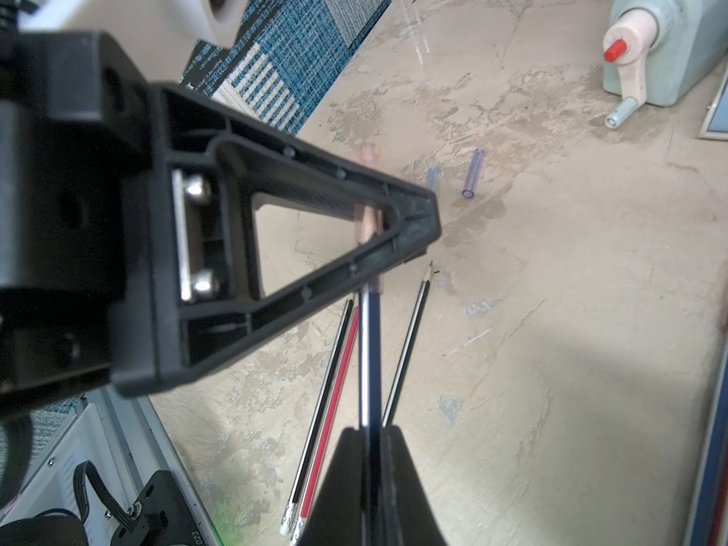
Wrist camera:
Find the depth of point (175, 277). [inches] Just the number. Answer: 2.9
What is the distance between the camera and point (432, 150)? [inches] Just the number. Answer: 13.4
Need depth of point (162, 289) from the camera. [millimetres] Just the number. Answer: 75
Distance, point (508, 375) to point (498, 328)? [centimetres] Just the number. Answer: 3.1
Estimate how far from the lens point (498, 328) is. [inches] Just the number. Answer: 9.0
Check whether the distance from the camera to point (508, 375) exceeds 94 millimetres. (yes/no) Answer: yes
